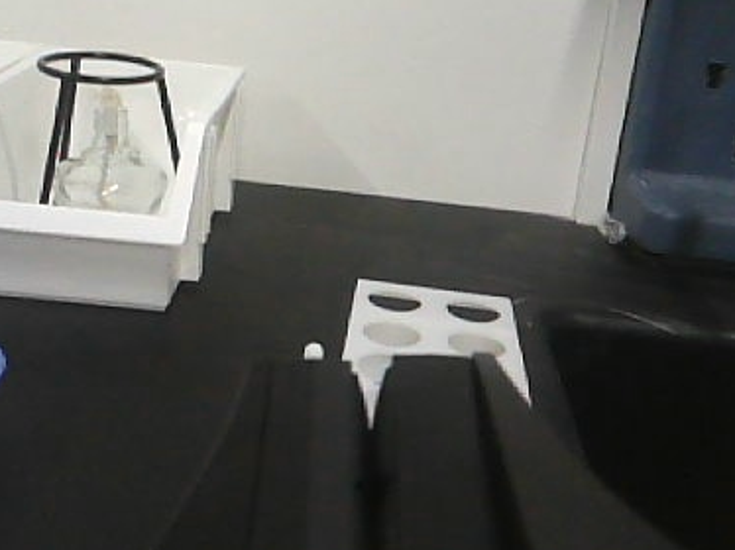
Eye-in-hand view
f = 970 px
> Say the depth of the surface at (590, 497). (in centimeters)
8.9 cm
> Guess how far the surface at (621, 272) is from the lens. (in centimeters)
73.7 cm
> Tell me how far into the scene the surface at (113, 228) sits, measured from the camera. (in centimeters)
55.8 cm
> Tell me the distance from the viewpoint to the surface at (452, 264). (in centimeters)
72.2 cm
> If I'm looking through this camera, how far away is the surface at (722, 501)? (in centimeters)
69.8 cm
> Check whether the distance from the camera to the surface at (678, 439) is below 100 cm.
yep
> How far is the surface at (85, 165) from where the picture was taken? (in centimeters)
64.0 cm
